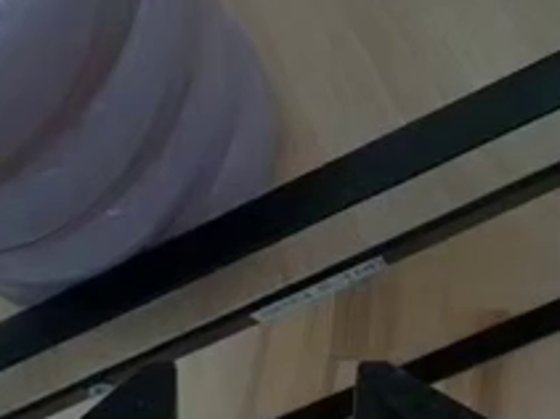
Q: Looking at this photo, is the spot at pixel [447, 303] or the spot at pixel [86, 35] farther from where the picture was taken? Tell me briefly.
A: The spot at pixel [447, 303].
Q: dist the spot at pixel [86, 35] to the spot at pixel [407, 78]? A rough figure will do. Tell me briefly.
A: Looks like 90 millimeters.
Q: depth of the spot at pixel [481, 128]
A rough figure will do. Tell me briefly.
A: Roughly 166 millimeters from the viewpoint.
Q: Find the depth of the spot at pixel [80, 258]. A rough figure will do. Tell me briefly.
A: Maybe 168 millimeters.
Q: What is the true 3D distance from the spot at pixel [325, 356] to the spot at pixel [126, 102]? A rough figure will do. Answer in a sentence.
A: The distance is about 208 millimeters.
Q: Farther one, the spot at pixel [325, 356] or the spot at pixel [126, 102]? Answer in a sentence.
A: I'd go with the spot at pixel [325, 356].
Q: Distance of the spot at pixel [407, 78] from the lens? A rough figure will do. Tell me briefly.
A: Depth: 202 millimeters.
